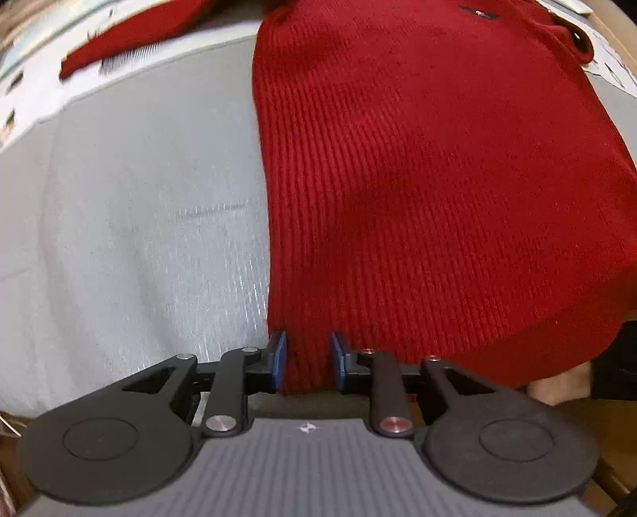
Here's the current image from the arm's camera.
1. Okay, the surface at (92, 222) versus the surface at (411, 342): which one's closer to the camera?
surface at (411, 342)
2. What's farther from the viewpoint: the surface at (374, 31) or the surface at (359, 225)?
surface at (374, 31)
3. Report the depth value at the surface at (493, 119). Measure in centimetres. Leave out the unit.
19.0
4. the depth at the surface at (268, 210)? Measure in centimetres. Leave out the unit.
17.9
5. If I'm looking through this camera, how far away is the surface at (475, 144)? Measure in centimetres. Leave out the unit.
18.3
